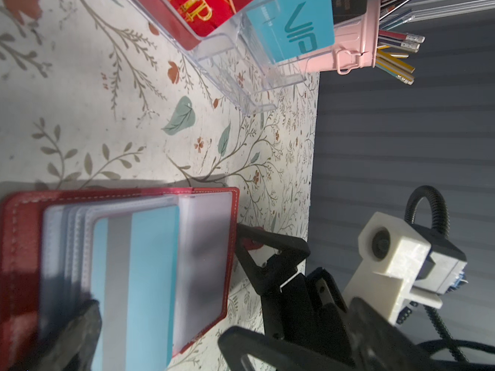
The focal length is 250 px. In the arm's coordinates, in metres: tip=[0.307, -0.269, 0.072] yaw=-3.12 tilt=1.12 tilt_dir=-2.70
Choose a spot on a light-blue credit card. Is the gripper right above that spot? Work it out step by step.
Light-blue credit card: at (150, 275)
Going straight down, the gripper lands at: (133, 285)
Error right in the picture: about 0.011 m
Error up in the picture: about 0.000 m
Picture right, in the arm's axes = (cos(yaw), sin(yaw)) = (cos(-3.12), sin(-3.12)) = (-1.000, -0.022)
Picture up, in the arm's axes = (-sin(yaw), cos(yaw)) = (0.022, -1.000)
Move = error right * picture right + error up * picture up = 0.011 * (-1.000, -0.022) + 0.000 * (0.022, -1.000) = (-0.011, 0.000) m
New position = tip + move = (0.307, -0.269) + (-0.011, 0.000) = (0.296, -0.269) m
Length of the move = sqrt((-0.011)^2 + 0.000^2) = 0.011 m
Lined up (within 0.02 m)? 0.011 < 0.02, so yes
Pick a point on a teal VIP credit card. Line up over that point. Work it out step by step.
Teal VIP credit card: at (293, 21)
Going straight down, the gripper lands at: (133, 285)
Error right in the picture: about 0.117 m
Error up in the picture: about 0.146 m
Picture right, in the arm's axes = (cos(yaw), sin(yaw)) = (cos(-3.12), sin(-3.12)) = (-1.000, -0.022)
Picture up, in the arm's axes = (-sin(yaw), cos(yaw)) = (0.022, -1.000)
Move = error right * picture right + error up * picture up = 0.117 * (-1.000, -0.022) + 0.146 * (0.022, -1.000) = (-0.114, -0.149) m
New position = tip + move = (0.307, -0.269) + (-0.114, -0.149) = (0.193, -0.418) m
Length of the move = sqrt((-0.114)^2 + (-0.149)^2) = 0.188 m
Lined up before moving (within 0.02 m)? 0.188 >= 0.02, so no
